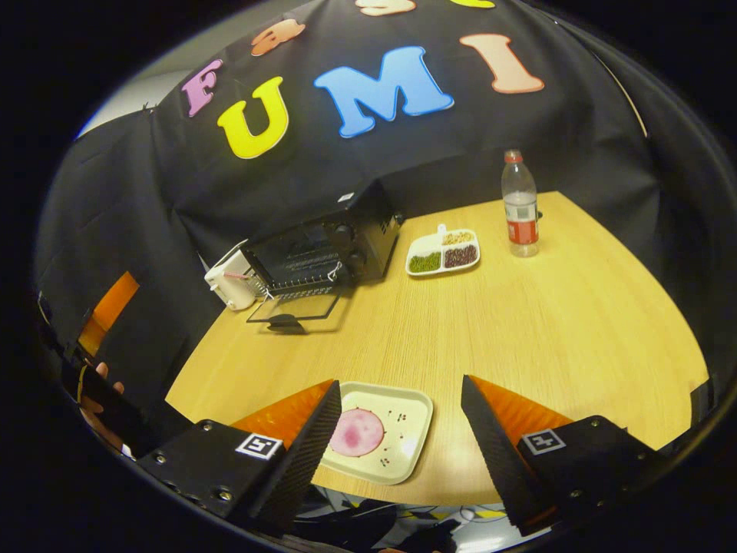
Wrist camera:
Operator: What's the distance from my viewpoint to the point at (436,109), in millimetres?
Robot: Around 486 millimetres.
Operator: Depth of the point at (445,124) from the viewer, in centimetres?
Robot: Close to 51 centimetres.
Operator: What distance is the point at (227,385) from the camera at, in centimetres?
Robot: Looks like 42 centimetres.
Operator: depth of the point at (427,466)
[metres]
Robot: Estimated at 0.18 metres.
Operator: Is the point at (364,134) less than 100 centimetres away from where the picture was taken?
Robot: yep
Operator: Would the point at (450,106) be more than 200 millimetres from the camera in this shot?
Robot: yep
